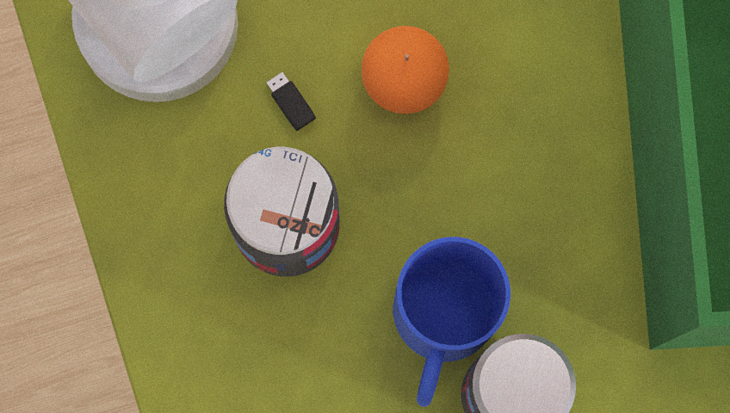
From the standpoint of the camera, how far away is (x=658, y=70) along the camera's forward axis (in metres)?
1.078

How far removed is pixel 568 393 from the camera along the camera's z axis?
1037mm

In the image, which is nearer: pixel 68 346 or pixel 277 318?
pixel 277 318

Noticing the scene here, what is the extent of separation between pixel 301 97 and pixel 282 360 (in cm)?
19.1

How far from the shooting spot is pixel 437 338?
1160mm

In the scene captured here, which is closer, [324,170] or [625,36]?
[324,170]

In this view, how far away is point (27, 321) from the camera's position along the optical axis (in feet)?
5.908

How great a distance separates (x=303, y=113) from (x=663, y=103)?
10.49 inches

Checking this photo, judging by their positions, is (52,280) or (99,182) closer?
(99,182)

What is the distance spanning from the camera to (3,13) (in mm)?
1860

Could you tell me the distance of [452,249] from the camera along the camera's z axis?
1111 mm

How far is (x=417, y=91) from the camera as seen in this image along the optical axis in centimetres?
114.3

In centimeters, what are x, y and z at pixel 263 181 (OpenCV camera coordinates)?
(-6.6, -1.6, 107.0)

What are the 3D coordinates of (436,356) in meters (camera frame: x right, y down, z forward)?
(0.047, 0.099, 1.073)

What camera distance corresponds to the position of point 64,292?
1807mm

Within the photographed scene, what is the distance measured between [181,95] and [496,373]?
31.9 cm

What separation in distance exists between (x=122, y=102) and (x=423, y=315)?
269 millimetres
